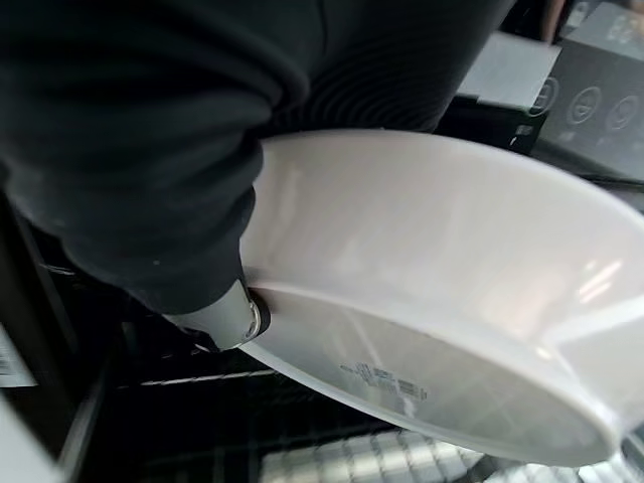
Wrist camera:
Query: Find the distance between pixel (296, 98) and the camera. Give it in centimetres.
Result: 6.8
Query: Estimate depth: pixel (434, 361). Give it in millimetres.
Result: 101
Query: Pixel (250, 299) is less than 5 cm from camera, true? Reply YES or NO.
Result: NO
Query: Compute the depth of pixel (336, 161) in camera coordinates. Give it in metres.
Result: 0.087
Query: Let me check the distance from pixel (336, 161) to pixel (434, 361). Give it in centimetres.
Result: 6.9
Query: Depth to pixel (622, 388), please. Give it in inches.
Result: 3.3
